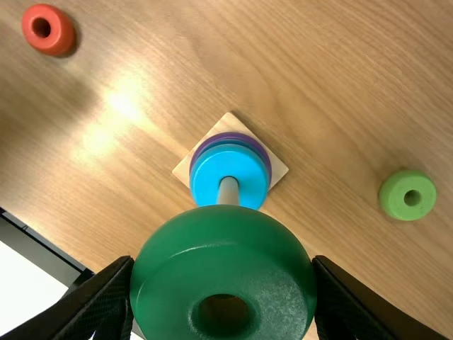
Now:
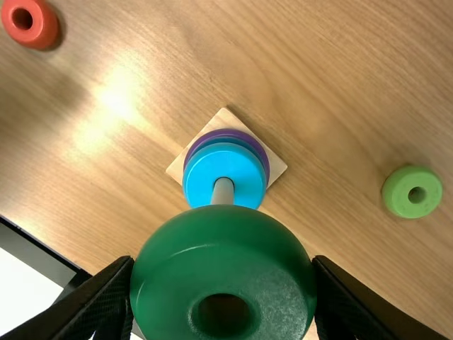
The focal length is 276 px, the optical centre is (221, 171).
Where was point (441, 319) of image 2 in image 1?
[438, 322]
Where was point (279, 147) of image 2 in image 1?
[280, 151]
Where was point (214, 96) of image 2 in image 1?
[220, 102]
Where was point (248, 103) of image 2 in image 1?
[251, 109]
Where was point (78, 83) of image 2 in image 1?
[91, 88]
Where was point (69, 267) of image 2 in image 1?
[73, 267]
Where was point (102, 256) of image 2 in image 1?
[107, 256]
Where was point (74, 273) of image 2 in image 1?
[79, 273]
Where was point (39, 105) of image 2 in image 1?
[53, 109]
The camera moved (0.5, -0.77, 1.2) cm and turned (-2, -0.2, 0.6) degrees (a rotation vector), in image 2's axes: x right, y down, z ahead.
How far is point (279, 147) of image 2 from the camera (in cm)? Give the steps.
Same point in image 1: (280, 151)
Lens distortion: small
Corrected for the turn = (280, 151) rotated by (2, 0.2, -0.6) degrees = (281, 141)
Shift in y = 141 - 147 = -6 px, too small to triangulate
Depth by eye: about 27.5 cm
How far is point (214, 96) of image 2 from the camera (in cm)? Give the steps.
Same point in image 1: (220, 102)
Lens distortion: small
Corrected for the turn = (220, 102) rotated by (2, 0.2, -0.6) degrees = (220, 92)
Shift in x = 220 - 214 = 6 px, too small to triangulate
Depth by eye: about 26.4 cm
